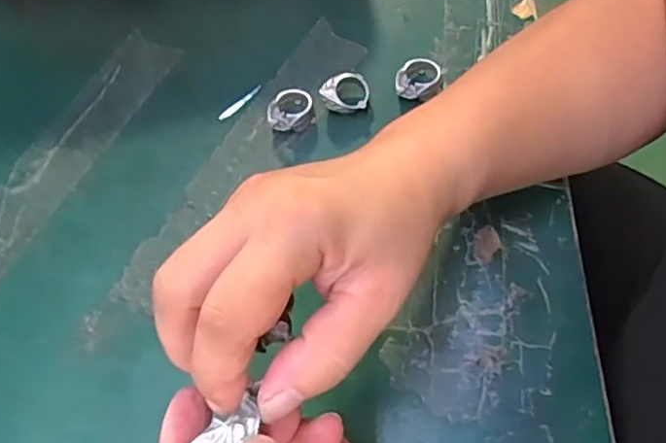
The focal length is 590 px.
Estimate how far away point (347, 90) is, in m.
0.343
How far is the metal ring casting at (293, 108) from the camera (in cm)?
35.1
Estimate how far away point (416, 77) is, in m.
0.350
